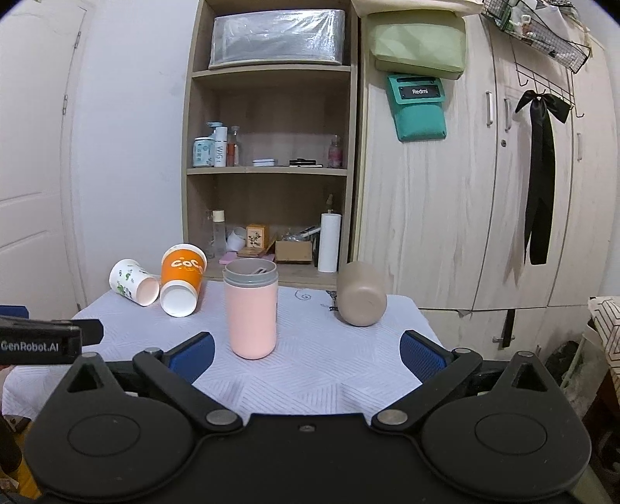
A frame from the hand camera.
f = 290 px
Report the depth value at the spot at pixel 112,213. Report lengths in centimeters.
about 115.6cm

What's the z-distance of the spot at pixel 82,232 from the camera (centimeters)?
about 118.2cm

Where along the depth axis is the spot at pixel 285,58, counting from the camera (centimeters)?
about 62.7cm

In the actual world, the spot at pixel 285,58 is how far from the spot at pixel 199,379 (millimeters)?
about 769mm

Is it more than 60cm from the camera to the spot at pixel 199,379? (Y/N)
N

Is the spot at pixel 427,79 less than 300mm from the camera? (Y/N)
N

